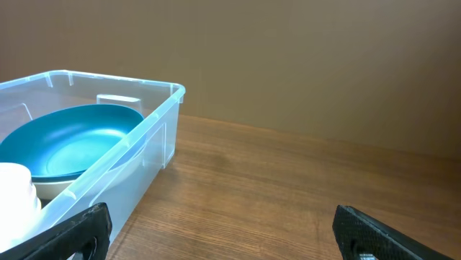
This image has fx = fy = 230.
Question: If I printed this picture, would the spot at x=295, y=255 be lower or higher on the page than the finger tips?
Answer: Lower

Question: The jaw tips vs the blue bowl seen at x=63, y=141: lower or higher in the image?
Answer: Lower

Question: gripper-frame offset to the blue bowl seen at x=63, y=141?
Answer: Left by 291 millimeters, down by 116 millimeters, forward by 285 millimeters

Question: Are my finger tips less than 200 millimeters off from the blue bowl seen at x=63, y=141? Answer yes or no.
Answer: No

